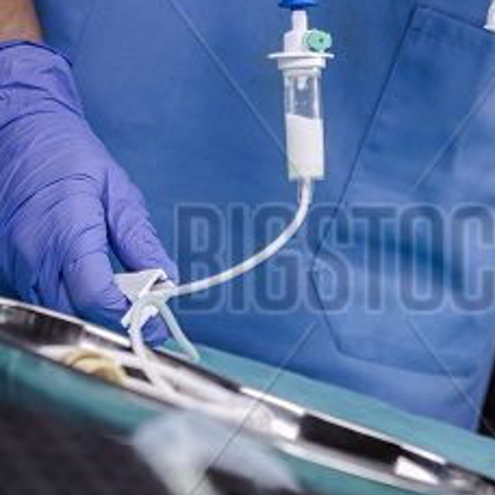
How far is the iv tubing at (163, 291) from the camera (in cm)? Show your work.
Edge pixels: (313, 170), (154, 387)
Actual size ≈ 10.8 cm
Apparent size = √((313 - 154)² + (387 - 170)²) = 269 px
Focal length ≈ 2930 px
Depth = focal length × actual size / apparent size = 2930 × 10.8 / 269 = 117.6 cm
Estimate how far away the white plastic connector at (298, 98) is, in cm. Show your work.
Edge pixels: (303, 12), (293, 181)
Actual size ≈ 7.3 cm
Apparent size = √((303 - 293)² + (181 - 12)²) = 169 px
Depth = focal length × actual size / apparent size = 2930 × 7.3 / 169 = 126.6 cm
